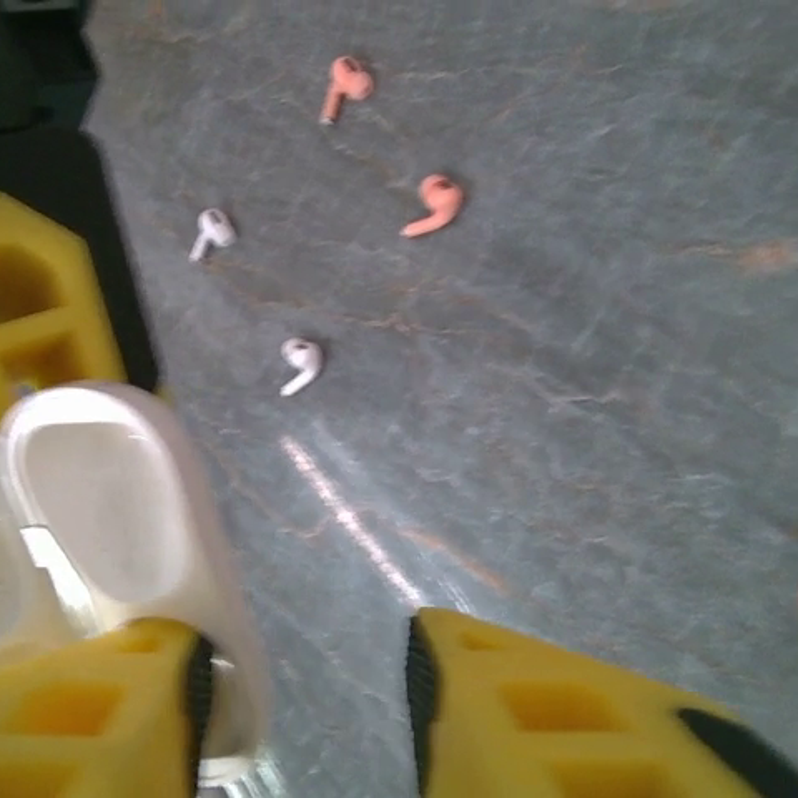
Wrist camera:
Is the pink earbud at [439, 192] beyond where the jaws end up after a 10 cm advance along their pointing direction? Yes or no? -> yes
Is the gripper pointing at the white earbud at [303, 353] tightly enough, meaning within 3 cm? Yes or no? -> no
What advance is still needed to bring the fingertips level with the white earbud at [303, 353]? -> 24 cm
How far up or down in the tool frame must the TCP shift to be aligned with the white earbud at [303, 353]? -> 6 cm down
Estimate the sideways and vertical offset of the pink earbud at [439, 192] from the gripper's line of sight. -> 6 cm to the right and 3 cm up
